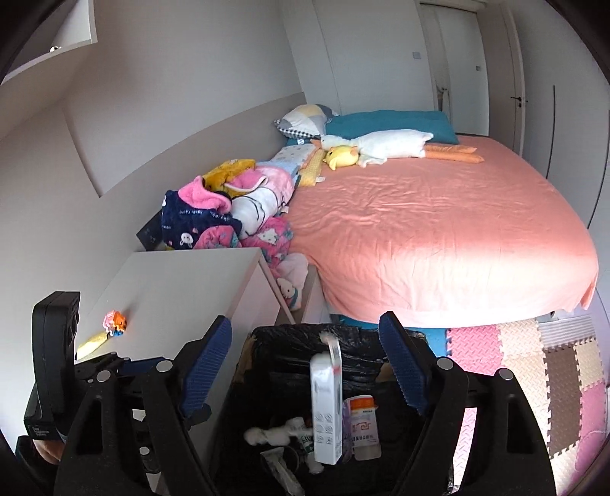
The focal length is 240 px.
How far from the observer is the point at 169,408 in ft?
0.167

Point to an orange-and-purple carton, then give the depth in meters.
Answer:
(362, 424), 0.376 meters

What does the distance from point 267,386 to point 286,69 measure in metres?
2.611

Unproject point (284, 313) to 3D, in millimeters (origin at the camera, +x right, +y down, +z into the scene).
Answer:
(-52, 144, 576)

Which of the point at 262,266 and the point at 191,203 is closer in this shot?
the point at 262,266

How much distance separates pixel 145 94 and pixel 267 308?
0.881 metres

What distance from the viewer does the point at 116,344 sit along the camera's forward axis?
337mm

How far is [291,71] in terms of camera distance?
1975mm

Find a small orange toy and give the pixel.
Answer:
(114, 322)

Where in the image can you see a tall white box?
(326, 412)

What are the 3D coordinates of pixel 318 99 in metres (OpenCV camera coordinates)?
(0.160, -1.871, 2.342)

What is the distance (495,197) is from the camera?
82.9cm

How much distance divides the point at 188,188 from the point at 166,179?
7.59 inches

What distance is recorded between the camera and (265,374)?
1.432 feet

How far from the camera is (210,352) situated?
88mm

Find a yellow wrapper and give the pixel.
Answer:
(92, 342)

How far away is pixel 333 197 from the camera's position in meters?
1.112

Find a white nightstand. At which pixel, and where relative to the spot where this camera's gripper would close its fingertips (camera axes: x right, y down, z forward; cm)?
(183, 290), offset (-24.2, 3.1, 28.6)

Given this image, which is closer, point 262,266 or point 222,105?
point 262,266

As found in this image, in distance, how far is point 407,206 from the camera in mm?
935

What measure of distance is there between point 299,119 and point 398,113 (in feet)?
2.698

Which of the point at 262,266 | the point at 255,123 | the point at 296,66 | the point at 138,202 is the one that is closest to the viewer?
the point at 262,266
